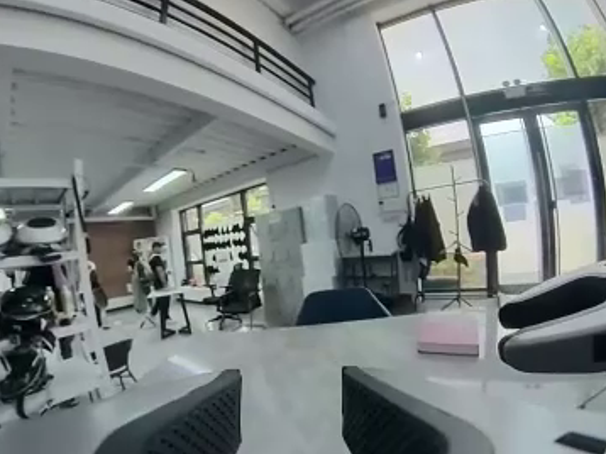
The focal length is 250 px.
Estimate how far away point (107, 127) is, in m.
2.473
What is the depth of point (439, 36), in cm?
295.2
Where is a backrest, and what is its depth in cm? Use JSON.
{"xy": [332, 305], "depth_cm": 110.9}
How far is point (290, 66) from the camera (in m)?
3.453
